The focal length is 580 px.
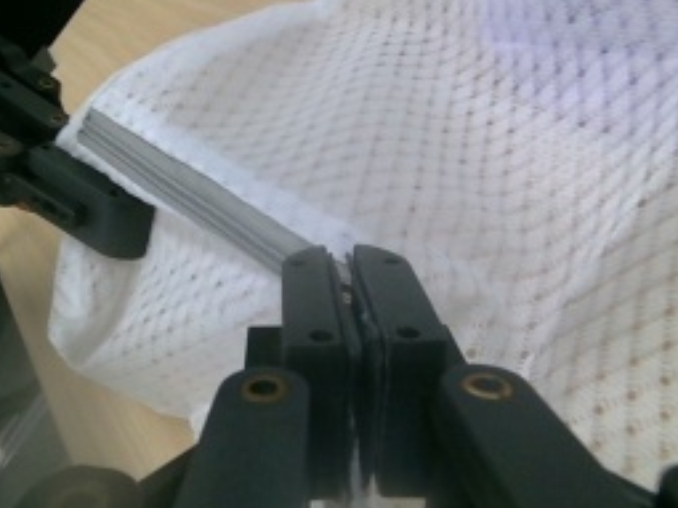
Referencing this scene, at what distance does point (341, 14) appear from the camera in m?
0.218

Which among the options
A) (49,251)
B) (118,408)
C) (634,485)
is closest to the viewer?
(634,485)

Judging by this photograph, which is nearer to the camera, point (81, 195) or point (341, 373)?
point (341, 373)

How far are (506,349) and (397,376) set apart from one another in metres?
0.070

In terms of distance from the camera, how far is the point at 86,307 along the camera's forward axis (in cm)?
15.7

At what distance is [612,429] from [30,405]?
1553 millimetres

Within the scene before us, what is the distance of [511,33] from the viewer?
182 mm

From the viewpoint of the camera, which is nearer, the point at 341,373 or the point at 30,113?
the point at 341,373

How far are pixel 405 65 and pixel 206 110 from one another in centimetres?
7.7

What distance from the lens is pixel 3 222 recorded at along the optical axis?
365 mm

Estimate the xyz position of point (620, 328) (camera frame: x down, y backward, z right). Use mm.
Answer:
(17, -135, 63)

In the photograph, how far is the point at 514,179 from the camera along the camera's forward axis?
0.165 metres

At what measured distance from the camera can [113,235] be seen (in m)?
0.148

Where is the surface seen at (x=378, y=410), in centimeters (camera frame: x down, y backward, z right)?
(2.1, -7.8, 0.5)

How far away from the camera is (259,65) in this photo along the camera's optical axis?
0.170m

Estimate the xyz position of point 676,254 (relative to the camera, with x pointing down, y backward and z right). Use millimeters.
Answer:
(0, -135, 74)

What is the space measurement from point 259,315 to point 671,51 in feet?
0.393

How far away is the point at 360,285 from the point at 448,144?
0.095 m

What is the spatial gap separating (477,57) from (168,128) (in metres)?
0.106

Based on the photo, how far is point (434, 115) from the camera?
0.596ft

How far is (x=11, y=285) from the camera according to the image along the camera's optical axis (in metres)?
0.326

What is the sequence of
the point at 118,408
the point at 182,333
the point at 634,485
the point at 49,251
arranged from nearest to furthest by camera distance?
the point at 634,485 < the point at 182,333 < the point at 118,408 < the point at 49,251
